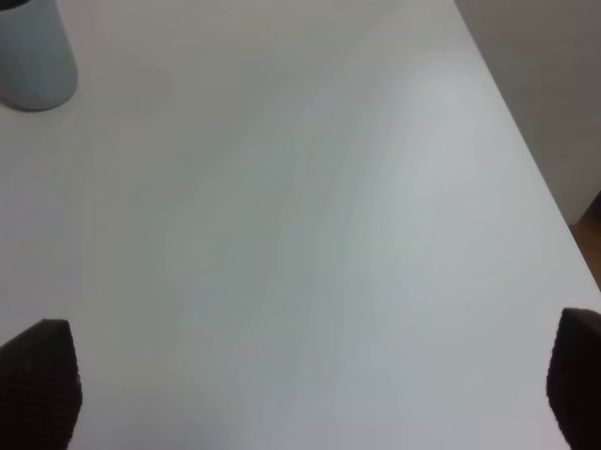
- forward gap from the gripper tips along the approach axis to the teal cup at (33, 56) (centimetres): 31
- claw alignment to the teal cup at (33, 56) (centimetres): 19 left / 3 up
